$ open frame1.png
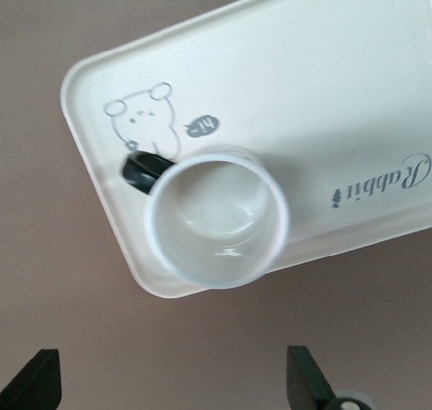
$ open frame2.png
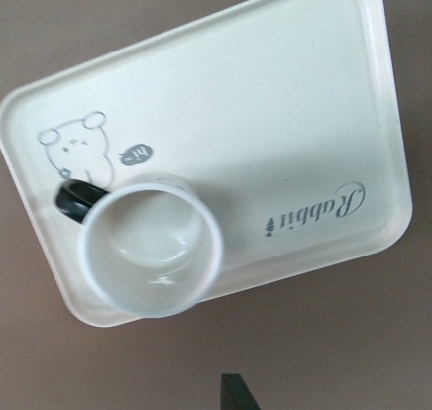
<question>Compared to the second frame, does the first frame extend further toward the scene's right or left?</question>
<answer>left</answer>
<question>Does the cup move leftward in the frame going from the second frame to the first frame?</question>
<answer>no</answer>
